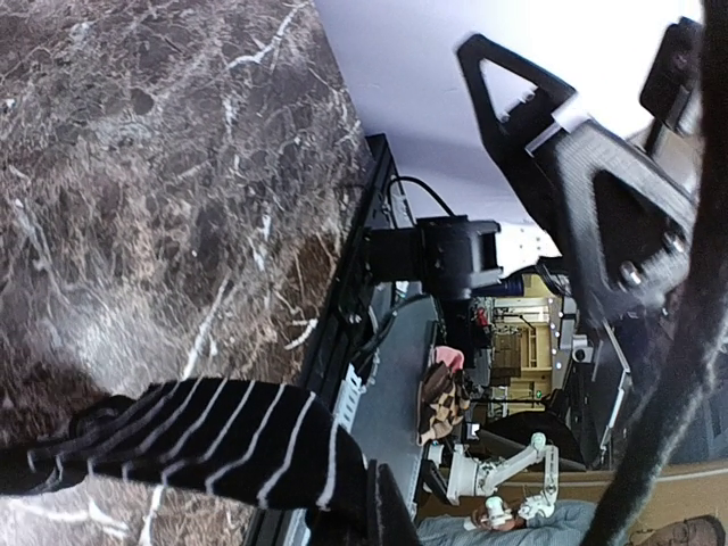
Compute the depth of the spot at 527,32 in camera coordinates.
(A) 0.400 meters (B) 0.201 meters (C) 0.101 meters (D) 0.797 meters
A
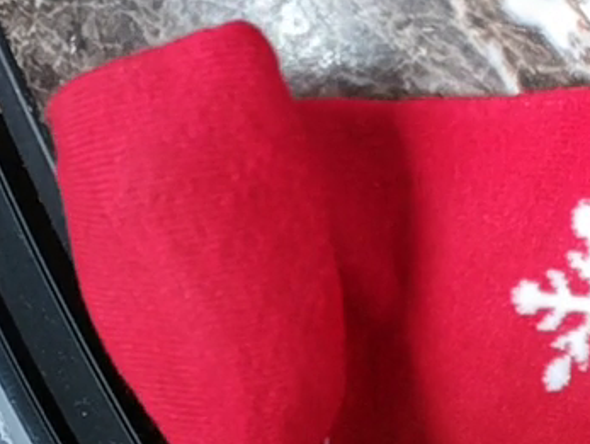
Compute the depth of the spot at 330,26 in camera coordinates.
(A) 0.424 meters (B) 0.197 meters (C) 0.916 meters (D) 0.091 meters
D
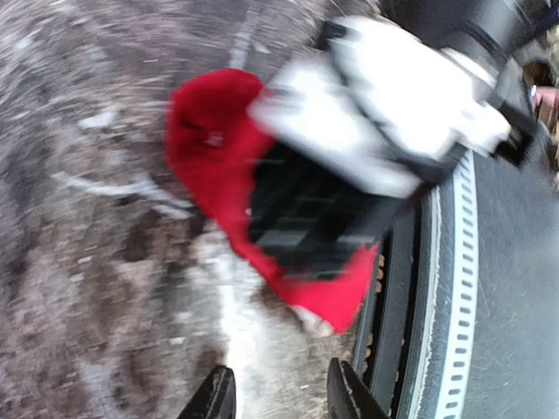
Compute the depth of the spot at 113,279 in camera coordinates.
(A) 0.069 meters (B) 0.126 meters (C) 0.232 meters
B
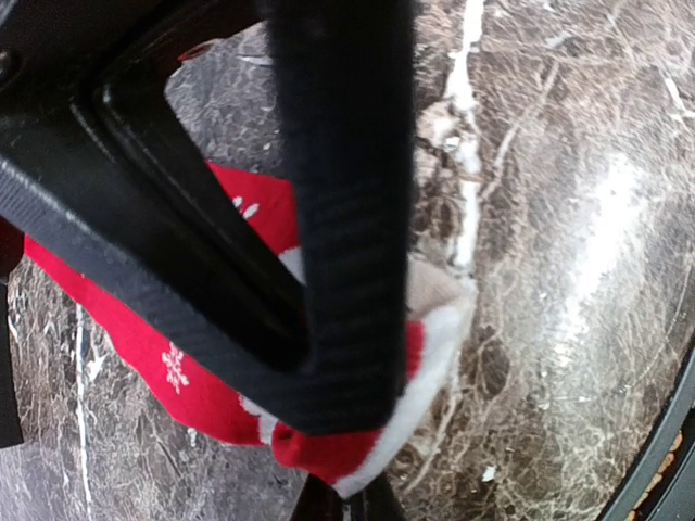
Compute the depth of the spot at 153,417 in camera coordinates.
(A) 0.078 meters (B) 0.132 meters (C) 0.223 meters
B
